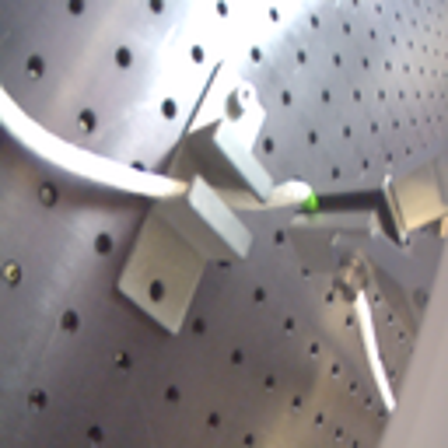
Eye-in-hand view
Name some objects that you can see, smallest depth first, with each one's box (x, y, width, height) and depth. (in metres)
1. white cable: [0, 88, 315, 122]; 0.101 m
2. metal bolt: [4, 262, 17, 25]; 0.118 m
3. metal angle bracket: [119, 66, 154, 266]; 0.141 m
4. metal bolt: [228, 84, 28, 35]; 0.160 m

